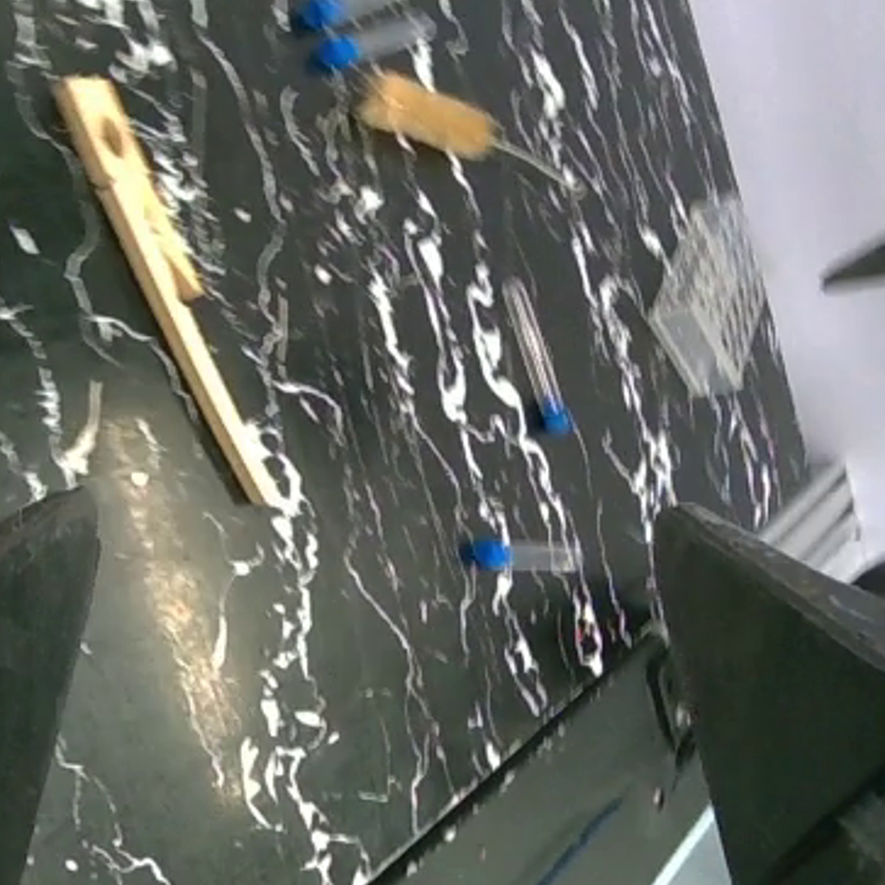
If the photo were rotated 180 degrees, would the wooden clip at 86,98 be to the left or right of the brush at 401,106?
right
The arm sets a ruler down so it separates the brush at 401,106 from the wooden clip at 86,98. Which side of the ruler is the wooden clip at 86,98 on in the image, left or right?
left
